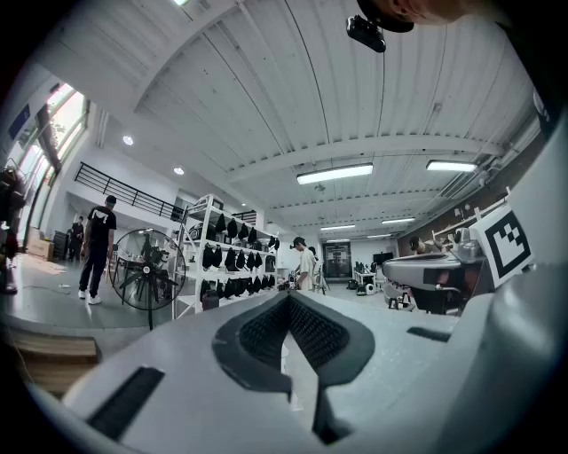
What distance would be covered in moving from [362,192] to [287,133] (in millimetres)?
2507

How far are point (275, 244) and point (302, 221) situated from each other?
2.353 metres

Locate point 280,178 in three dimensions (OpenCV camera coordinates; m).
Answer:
(-0.126, -0.960, 2.732)

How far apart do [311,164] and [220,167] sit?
1.732m

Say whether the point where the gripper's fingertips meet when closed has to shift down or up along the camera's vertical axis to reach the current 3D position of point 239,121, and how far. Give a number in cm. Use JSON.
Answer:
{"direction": "up", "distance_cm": 141.7}

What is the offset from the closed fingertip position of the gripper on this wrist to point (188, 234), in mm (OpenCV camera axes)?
(-1296, 85, 1434)

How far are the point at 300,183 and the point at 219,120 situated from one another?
154.7 centimetres

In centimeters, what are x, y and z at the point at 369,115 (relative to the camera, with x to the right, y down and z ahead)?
(108.7, -141.4, 128.3)

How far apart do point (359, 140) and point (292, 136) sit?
1.011 m

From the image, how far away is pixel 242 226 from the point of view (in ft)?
6.722

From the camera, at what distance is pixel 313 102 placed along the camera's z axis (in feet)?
4.025

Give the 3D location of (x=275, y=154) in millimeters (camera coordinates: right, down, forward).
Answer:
(-176, -1175, 2109)

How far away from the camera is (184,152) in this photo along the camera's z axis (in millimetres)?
1627

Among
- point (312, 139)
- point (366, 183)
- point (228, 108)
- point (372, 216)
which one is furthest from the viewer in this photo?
point (372, 216)

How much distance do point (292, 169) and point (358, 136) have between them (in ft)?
4.192

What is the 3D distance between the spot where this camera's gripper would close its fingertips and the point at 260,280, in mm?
2428

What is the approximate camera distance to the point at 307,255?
2145 millimetres

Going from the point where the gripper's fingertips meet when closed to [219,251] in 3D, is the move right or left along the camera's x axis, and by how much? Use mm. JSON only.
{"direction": "left", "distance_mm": 838}

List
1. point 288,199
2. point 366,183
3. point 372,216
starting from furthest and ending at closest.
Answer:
point 372,216 > point 288,199 > point 366,183

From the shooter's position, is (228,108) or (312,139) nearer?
(228,108)

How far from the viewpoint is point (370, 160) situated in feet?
6.840

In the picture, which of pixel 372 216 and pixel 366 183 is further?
pixel 372 216

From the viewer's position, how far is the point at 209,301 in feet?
3.005

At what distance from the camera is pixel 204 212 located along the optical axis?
5.406ft

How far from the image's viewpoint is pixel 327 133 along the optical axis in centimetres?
165.6

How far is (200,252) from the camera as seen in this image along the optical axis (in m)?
1.344

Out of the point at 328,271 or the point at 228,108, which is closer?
the point at 228,108
